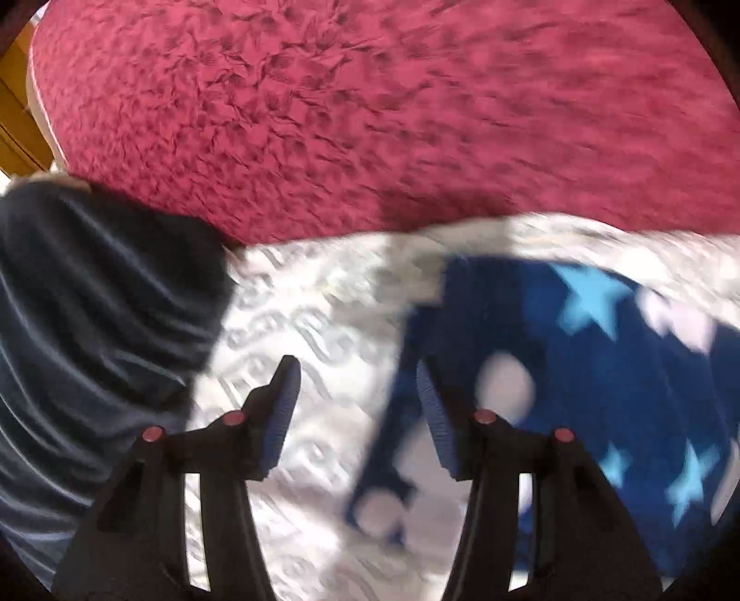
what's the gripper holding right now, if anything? nothing, the jaws are open
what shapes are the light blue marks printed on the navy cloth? stars
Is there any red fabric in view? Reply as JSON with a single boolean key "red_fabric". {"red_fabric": true}
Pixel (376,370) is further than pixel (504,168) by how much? About 4.0 centimetres.
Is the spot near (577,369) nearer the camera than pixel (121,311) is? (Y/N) Y.
